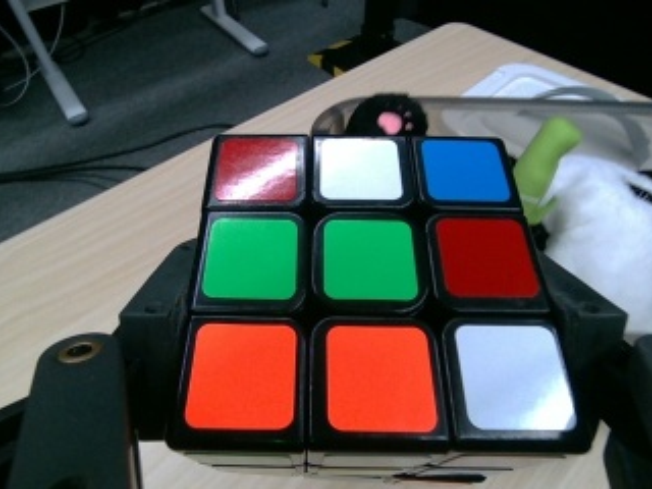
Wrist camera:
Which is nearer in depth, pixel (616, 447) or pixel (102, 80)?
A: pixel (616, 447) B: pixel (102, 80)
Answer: A
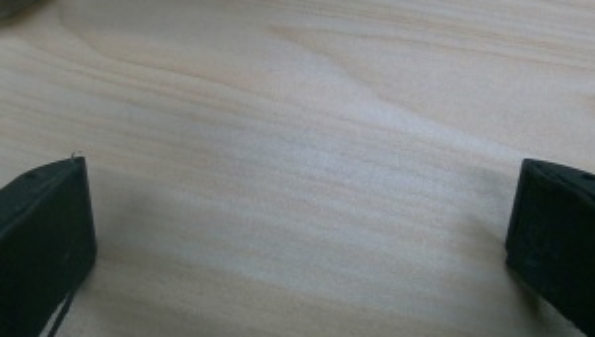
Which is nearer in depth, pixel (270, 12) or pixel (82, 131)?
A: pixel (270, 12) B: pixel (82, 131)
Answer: B
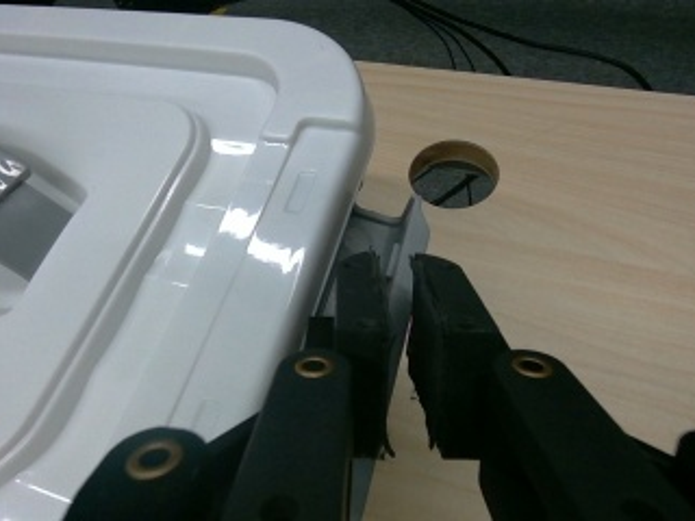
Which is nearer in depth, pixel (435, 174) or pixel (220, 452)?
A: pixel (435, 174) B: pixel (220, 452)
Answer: B
